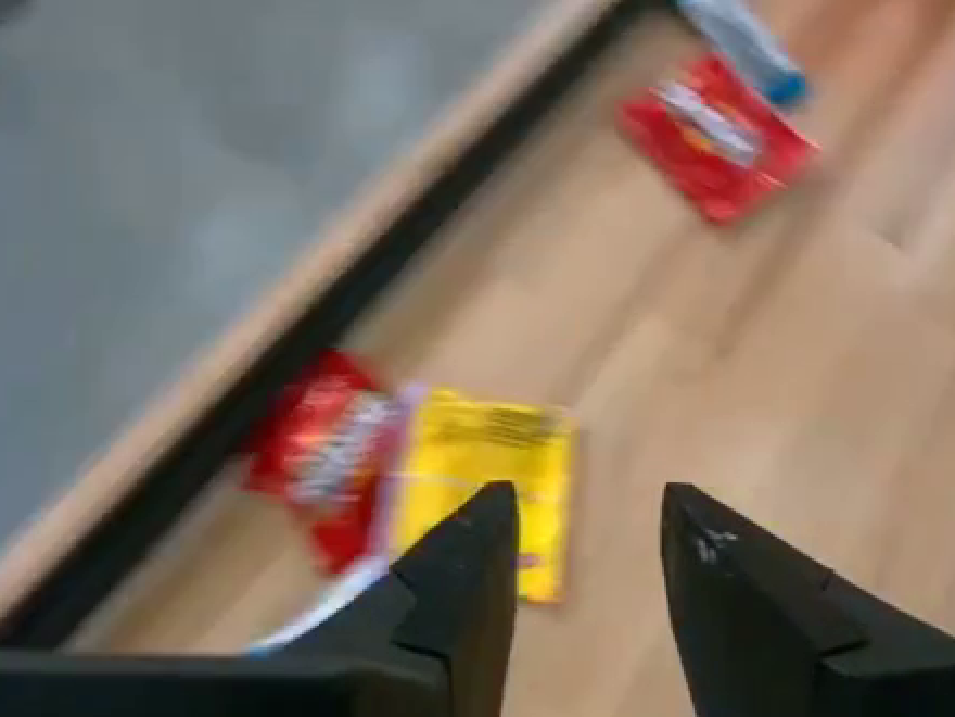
right or left: where does the yellow candy packet @ (476,444) have to go to get to the red packet @ (704,127)?
Right.

Is the red packet @ (704,127) over 5 cm across? (Y/N)
Y.

Which direction in the image, down or up, should the yellow candy packet @ (476,444) be moved toward the red packet @ (704,127)?
Up.

